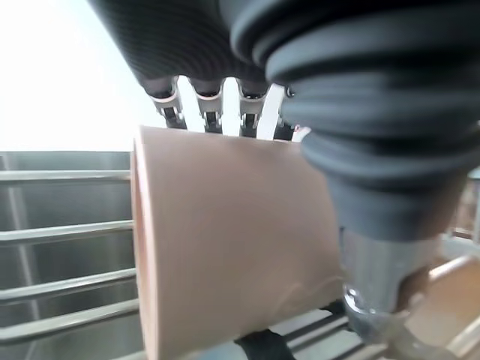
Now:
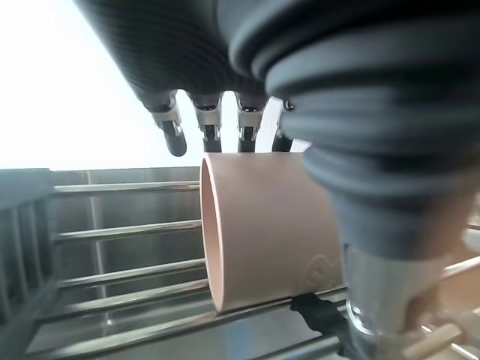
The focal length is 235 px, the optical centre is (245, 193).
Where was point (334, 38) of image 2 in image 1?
on the gripper
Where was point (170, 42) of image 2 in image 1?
on the gripper
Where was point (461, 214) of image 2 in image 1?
on the gripper
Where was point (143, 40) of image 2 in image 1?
on the gripper
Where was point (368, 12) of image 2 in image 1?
on the gripper
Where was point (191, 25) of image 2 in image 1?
on the gripper
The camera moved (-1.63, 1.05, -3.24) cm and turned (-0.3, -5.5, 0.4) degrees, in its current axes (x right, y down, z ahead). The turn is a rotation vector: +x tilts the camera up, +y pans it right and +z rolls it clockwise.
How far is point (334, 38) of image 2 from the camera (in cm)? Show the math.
Same point in image 1: it moves with the camera, so can't triangulate
Depth by eye ≈ 5.2 cm
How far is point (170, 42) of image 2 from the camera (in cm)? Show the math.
Same point in image 1: it moves with the camera, so can't triangulate
Depth by eye ≈ 7.3 cm
